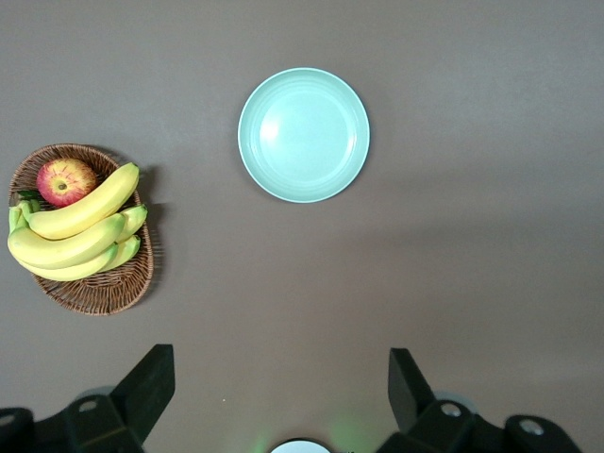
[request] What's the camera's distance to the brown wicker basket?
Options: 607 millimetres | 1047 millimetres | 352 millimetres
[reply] 607 millimetres
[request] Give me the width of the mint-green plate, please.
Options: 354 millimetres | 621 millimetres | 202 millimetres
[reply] 202 millimetres
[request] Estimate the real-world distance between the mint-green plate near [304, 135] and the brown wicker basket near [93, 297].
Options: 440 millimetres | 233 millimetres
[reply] 440 millimetres
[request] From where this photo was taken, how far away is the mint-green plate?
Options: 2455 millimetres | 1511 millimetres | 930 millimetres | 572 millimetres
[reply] 572 millimetres
